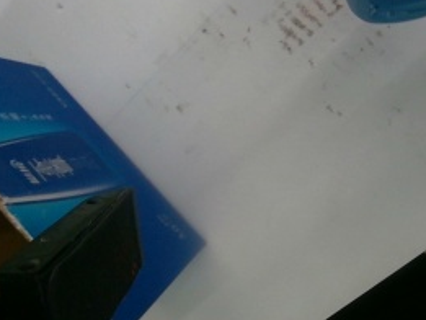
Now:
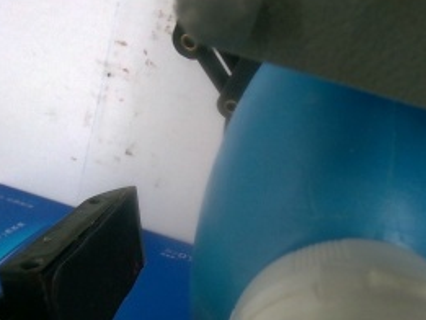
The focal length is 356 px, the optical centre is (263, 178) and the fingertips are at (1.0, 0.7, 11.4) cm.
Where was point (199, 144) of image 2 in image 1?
[248, 136]
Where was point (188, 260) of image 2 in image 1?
[179, 235]
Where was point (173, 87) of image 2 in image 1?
[255, 73]
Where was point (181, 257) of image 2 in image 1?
[174, 229]
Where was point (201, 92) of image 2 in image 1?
[278, 91]
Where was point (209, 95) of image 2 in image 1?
[284, 98]
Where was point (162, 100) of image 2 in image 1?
[238, 79]
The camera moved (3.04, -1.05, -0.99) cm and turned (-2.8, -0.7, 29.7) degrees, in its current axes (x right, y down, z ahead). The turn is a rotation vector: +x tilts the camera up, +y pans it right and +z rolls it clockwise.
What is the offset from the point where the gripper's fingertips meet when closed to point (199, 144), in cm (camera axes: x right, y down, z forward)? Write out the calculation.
Match in image 1: (248, 136)
Lens distortion: small
With the camera's turn undone = (248, 136) rotated by (2.8, 0.7, -29.7) degrees = (229, 131)
Parallax in x = 229 - 199 = 30 px
Pixels from centre = 229 - 263 = -34 px
Depth = (focal length * move right - pixels from centre * move ahead) / parallax = (356 * 3.04 - (-34) * (-0.99)) / 30 = (1082.24 - 33.66) / 30 = 1048.58 / 30 = 35.0 cm
Right of the camera = (x - centre x) * depth / focal length = (199 - 263) * 35.0 / 356 = -6.3 cm
Down from the camera = (y - centre y) * depth / focal length = (144 - 178) * 35.0 / 356 = -3.3 cm
From the fingertips = (right, down, depth) - fingertips = (-6.3, -3.3, 35.0) - (1.0, 0.7, 11.4) = (-7.3, -4.0, 23.6) cm
Between the fingers? no
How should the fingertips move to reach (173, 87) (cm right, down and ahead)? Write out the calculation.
Match in image 1: (255, 73)
Lens distortion: small
With the camera's turn undone = (255, 73) rotated by (2.8, 0.7, -29.7) degrees = (203, 72)
Parallax in x = 203 - 173 = 30 px
Pixels from centre = 203 - 263 = -60 px
Depth = (focal length * move right - pixels from centre * move ahead) / parallax = (356 * 3.04 - (-60) * (-0.99)) / 30 = (1082.24 - 59.4) / 30 = 1022.84 / 30 = 34.1 cm
Right of the camera = (x - centre x) * depth / focal length = (173 - 263) * 34.1 / 356 = -8.6 cm
Down from the camera = (y - centre y) * depth / focal length = (87 - 178) * 34.1 / 356 = -8.7 cm
From the fingertips = (right, down, depth) - fingertips = (-8.6, -8.7, 34.1) - (1.0, 0.7, 11.4) = (-9.6, -9.4, 22.7) cm
Between the fingers? no
